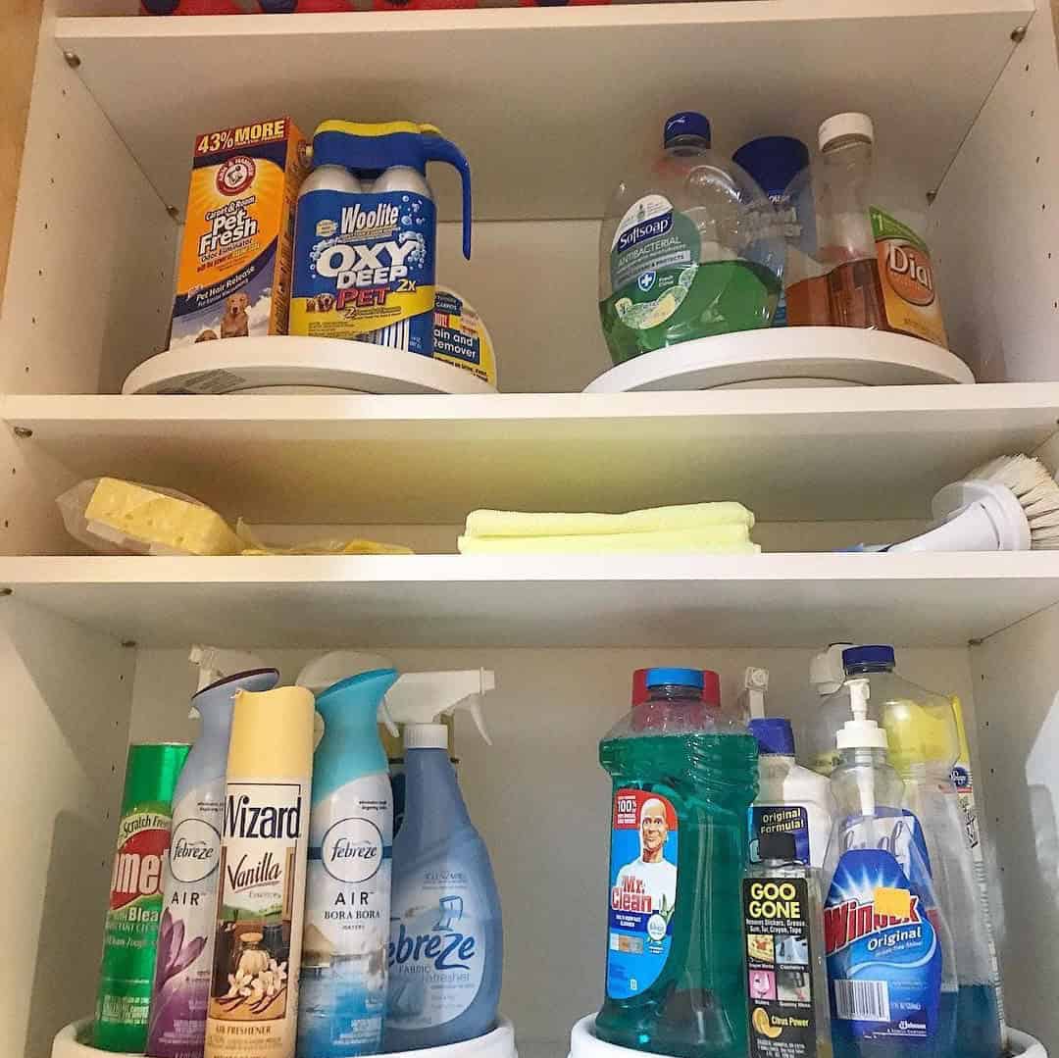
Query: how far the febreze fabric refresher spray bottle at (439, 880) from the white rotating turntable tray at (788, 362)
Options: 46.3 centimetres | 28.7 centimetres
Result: 46.3 centimetres
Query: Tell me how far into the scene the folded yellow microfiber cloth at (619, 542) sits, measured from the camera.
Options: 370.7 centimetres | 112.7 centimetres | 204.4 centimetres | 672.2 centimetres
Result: 112.7 centimetres
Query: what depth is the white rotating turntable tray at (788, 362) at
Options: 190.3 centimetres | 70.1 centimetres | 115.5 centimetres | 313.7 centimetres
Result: 115.5 centimetres
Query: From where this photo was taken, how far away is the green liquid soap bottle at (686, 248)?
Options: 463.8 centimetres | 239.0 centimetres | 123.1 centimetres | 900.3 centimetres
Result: 123.1 centimetres
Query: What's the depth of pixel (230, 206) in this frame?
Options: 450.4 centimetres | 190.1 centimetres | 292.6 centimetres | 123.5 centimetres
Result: 123.5 centimetres
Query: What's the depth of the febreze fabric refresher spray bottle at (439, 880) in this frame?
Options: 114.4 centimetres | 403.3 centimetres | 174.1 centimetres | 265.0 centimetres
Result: 114.4 centimetres
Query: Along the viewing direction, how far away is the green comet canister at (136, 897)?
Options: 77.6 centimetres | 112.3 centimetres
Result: 112.3 centimetres
